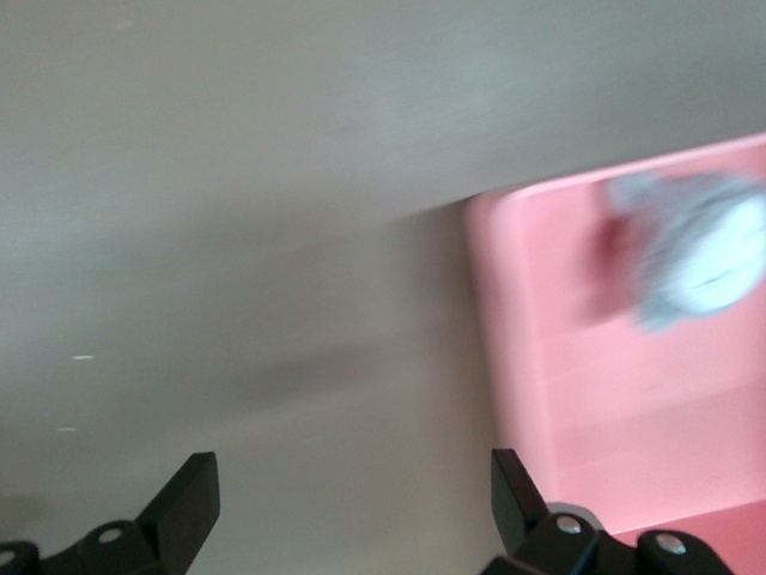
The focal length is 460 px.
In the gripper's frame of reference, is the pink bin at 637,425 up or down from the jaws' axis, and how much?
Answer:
2.7 inches down
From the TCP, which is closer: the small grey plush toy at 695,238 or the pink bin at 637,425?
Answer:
small grey plush toy
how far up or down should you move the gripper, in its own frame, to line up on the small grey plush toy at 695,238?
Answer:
3.0 inches up
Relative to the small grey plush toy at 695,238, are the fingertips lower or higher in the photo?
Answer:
lower
